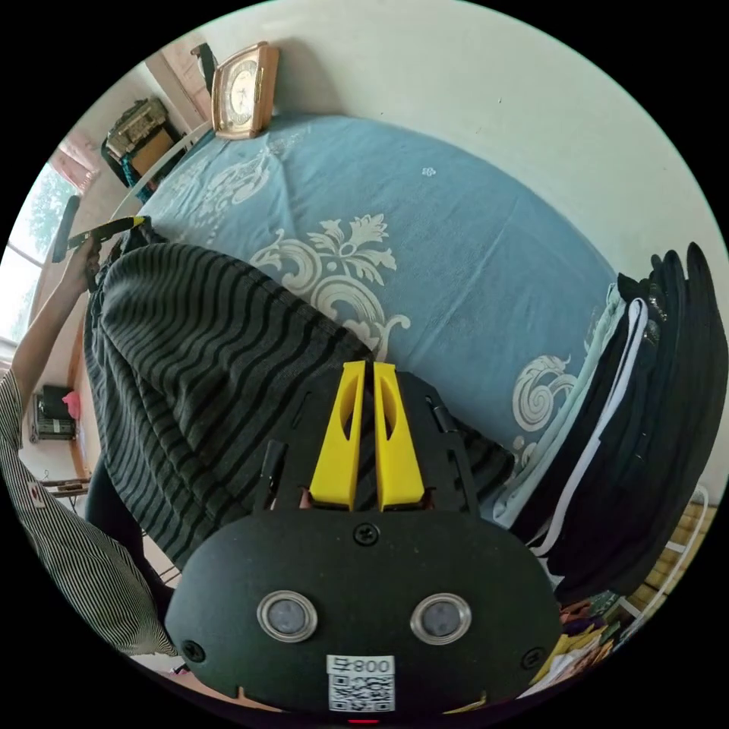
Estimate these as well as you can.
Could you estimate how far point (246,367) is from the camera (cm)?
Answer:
Maybe 19.9 cm.
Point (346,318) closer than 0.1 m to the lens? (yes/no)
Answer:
No
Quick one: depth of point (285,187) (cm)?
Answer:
I'd say 24.4 cm.
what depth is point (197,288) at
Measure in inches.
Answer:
Looks like 8.5 in.
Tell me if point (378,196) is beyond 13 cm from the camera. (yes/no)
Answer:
Yes
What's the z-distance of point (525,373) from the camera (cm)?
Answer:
The camera is 18.6 cm from point (525,373).
